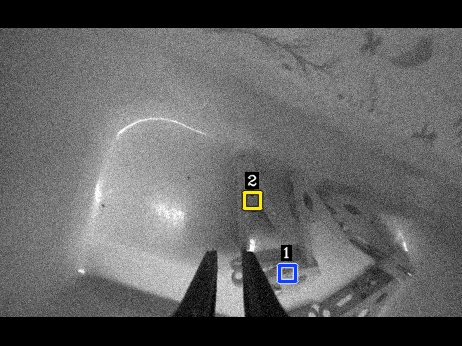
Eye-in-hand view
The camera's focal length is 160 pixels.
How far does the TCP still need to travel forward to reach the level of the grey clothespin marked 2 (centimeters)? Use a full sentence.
Counting only the direction the gripper points, the grey clothespin marked 2 is ahead of the jaw tips by 2.1 centimetres.

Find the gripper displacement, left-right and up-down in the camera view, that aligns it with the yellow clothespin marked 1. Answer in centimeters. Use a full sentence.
In the plane at right angles to the fingers, the tool must move to align with the yellow clothespin marked 1 by 3.6 centimetres to the right and 1.2 centimetres down.

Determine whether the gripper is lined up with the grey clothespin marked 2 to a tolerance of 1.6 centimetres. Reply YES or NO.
NO

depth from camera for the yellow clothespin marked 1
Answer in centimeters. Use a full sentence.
The yellow clothespin marked 1 appears at a camera distance of 10.2 centimetres.

